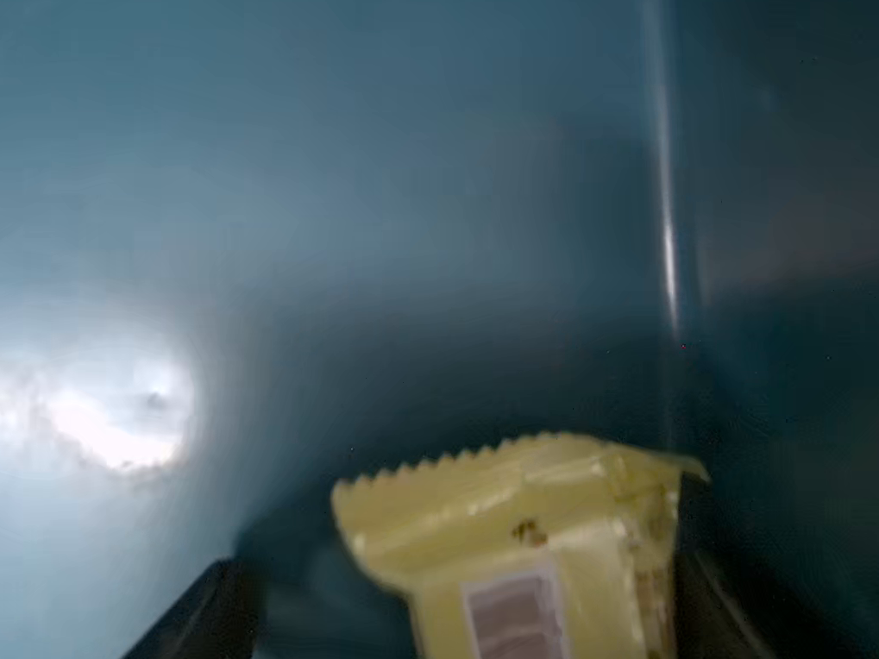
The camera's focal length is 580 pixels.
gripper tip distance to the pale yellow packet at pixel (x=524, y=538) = 0.7 inches
